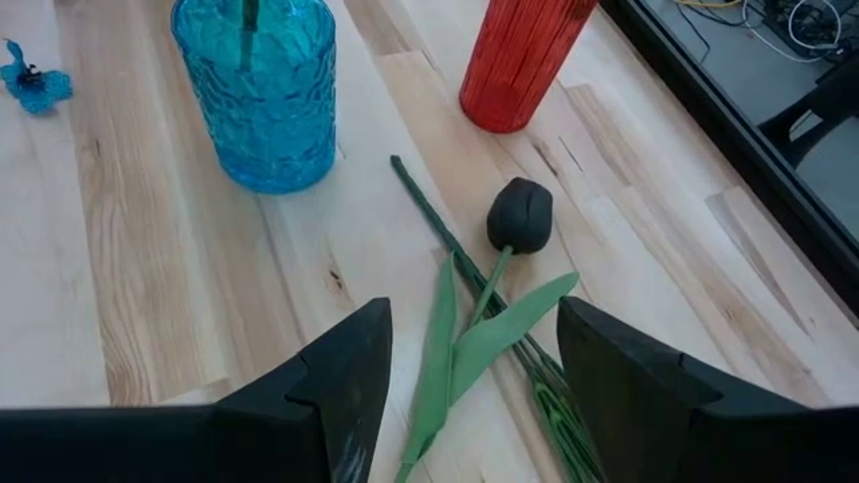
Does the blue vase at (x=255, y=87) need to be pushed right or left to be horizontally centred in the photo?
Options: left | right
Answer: right
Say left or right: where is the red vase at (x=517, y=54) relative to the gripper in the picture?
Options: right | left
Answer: right
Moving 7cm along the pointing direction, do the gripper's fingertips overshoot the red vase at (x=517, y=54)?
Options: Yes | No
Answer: No
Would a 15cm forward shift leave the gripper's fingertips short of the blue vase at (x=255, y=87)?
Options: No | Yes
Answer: No
